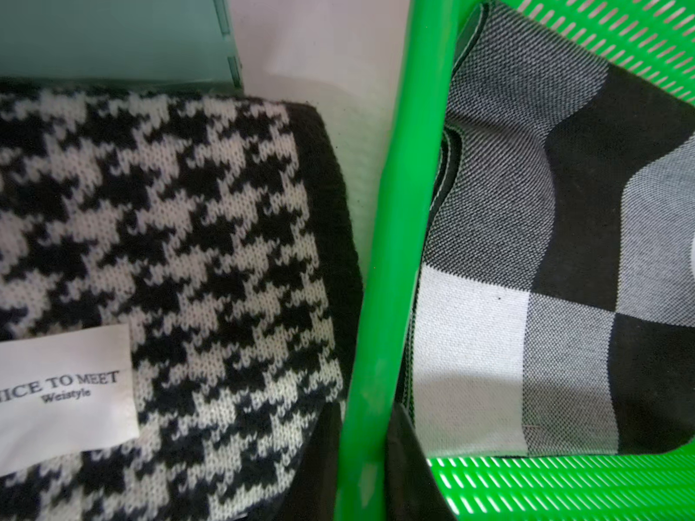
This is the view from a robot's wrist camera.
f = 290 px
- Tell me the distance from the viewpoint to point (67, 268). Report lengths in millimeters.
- Approximately 104 millimeters.
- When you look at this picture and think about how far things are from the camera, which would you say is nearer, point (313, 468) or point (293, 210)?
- Pretty sure it's point (313, 468).
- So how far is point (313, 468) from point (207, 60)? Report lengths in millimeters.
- About 138 millimeters apart.
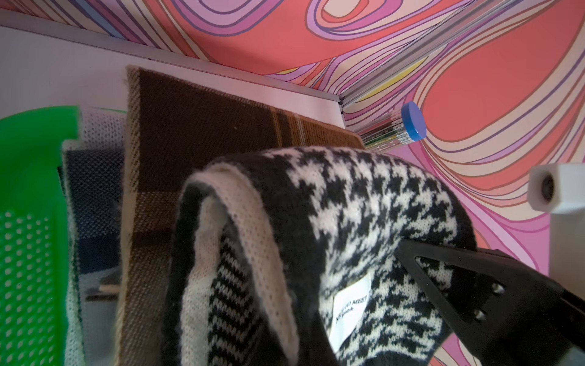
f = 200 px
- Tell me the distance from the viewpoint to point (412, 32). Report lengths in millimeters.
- Approximately 466 millimeters.
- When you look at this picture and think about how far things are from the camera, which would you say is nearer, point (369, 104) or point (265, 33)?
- Pretty sure it's point (265, 33).
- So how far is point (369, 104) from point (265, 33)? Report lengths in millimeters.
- About 387 millimeters apart.
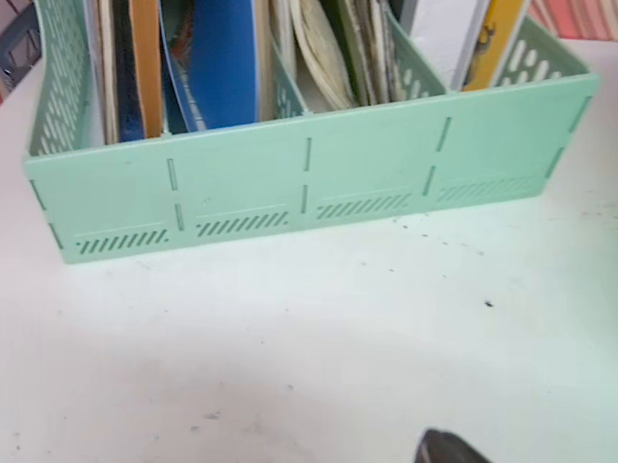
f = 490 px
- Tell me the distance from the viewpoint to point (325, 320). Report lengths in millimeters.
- Approximately 298 millimeters.
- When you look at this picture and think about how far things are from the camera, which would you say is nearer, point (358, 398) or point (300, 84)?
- Pretty sure it's point (358, 398).
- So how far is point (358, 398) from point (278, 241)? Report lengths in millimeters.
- About 103 millimeters apart.
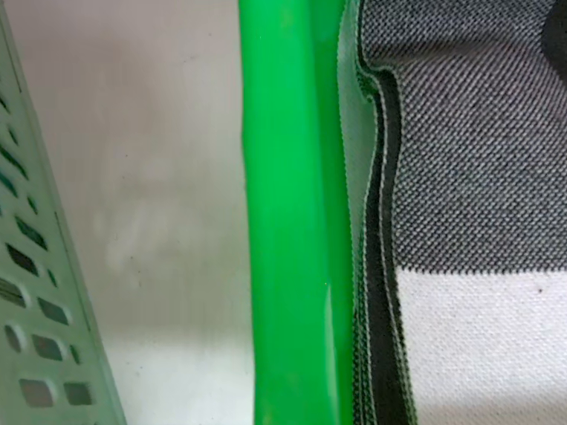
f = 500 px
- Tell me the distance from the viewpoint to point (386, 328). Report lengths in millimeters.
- Approximately 160 millimeters.
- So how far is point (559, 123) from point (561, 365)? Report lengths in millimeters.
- About 81 millimeters apart.
